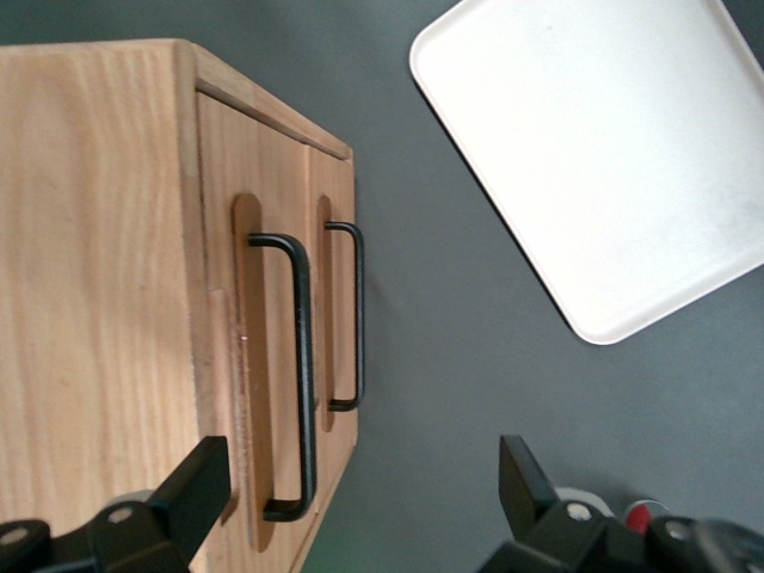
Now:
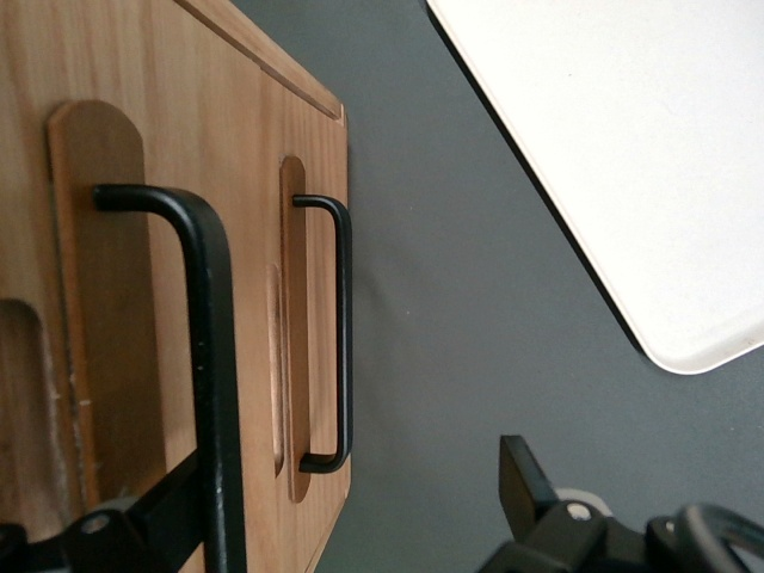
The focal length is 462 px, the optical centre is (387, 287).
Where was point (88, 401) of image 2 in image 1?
[246, 338]
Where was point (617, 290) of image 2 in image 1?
[553, 284]
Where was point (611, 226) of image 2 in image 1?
[548, 237]
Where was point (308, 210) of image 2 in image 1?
[334, 232]
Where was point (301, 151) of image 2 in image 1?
[328, 190]
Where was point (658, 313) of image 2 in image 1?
[583, 300]
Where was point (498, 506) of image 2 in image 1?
[470, 448]
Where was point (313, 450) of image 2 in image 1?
[337, 397]
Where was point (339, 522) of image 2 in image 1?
[349, 466]
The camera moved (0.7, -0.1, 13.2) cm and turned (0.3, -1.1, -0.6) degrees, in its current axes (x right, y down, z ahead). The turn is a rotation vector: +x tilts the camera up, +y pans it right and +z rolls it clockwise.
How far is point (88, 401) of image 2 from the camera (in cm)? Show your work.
Same point in image 1: (246, 338)
Lens distortion: small
With the camera's turn undone = (246, 338) rotated by (-0.3, 1.1, 0.6) degrees = (255, 339)
Parallax in x = 255 − 88 = 167 px
Pixels from centre = 255 − 387 = -132 px
Depth = (focal length × move right − pixels from centre × move ahead) / parallax = (462 × 0.7 − (-132) × 13.2) / 167 = (323.4 − (-1742.4)) / 167 = 2065.8 / 167 = 12.4 cm
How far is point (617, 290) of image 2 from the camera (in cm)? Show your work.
Same point in image 1: (553, 284)
Lens distortion: small
With the camera's turn undone = (553, 284) rotated by (-0.3, 1.1, 0.6) degrees = (563, 288)
Parallax in x = 563 − 617 = -54 px
Pixels from centre = 563 − 387 = 176 px
Depth = (focal length × move right − pixels from centre × move ahead) / parallax = (462 × 0.7 − 176 × 13.2) / (-54) = (323.4 − 2323.2) / (-54) = -1999.8 / (-54) = 37.0 cm
